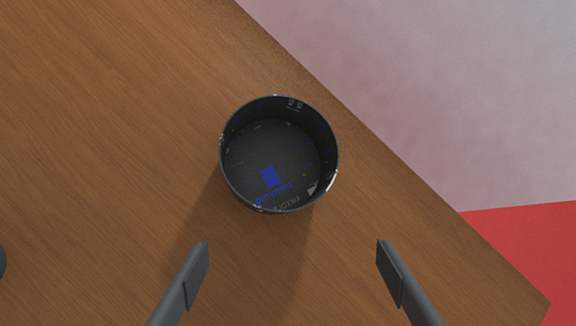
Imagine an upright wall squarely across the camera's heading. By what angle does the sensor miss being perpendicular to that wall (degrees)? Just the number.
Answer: 17
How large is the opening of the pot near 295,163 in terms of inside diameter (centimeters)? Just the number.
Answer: 18.4
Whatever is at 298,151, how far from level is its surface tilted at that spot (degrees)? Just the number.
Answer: 0
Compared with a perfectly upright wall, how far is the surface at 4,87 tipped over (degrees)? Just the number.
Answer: 90
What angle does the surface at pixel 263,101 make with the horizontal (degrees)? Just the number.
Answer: 89
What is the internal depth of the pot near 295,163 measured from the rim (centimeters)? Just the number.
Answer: 9.0
